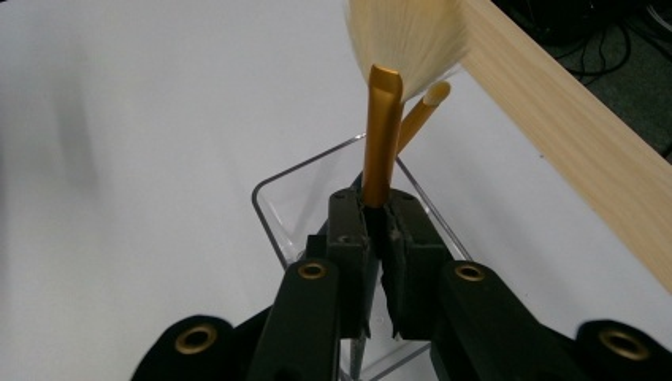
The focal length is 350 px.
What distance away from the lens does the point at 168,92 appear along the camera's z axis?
29.9cm

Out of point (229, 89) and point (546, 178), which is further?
point (229, 89)

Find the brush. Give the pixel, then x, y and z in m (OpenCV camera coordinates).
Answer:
[384, 119], at (0.012, -0.018, 0.086)

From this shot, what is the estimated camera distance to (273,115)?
283 mm

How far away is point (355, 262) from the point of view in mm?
75

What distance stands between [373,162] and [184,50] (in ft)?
0.987

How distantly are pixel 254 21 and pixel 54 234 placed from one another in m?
0.247

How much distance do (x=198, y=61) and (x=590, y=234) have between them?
34.3cm

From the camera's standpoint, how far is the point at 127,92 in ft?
0.987

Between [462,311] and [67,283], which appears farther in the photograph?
[67,283]

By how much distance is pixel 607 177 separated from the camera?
0.281 m

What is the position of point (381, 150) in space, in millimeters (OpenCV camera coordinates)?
(12, -11, 90)

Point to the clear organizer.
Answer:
(279,208)

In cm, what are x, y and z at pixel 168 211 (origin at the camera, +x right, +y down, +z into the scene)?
(-12.1, 1.6, 24.9)

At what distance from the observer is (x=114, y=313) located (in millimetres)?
220

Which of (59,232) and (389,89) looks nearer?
(389,89)

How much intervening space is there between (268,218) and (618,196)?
0.288 meters

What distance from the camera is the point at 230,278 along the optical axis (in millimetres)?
226

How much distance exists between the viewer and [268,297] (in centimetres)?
21.9
